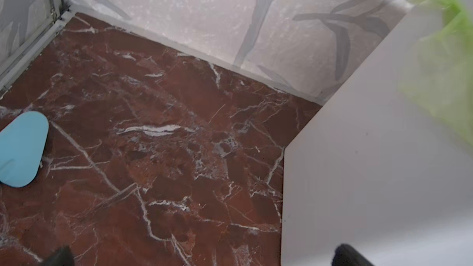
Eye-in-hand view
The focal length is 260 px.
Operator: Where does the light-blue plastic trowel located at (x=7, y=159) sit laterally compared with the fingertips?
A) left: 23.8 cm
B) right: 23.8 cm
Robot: A)
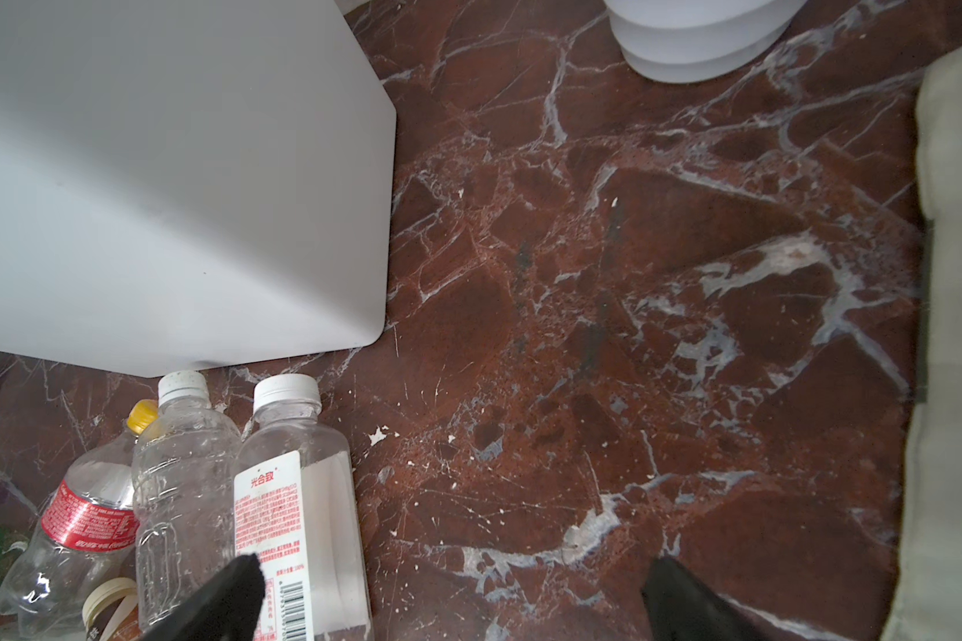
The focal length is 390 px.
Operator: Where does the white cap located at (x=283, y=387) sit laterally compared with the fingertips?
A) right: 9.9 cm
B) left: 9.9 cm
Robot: B)
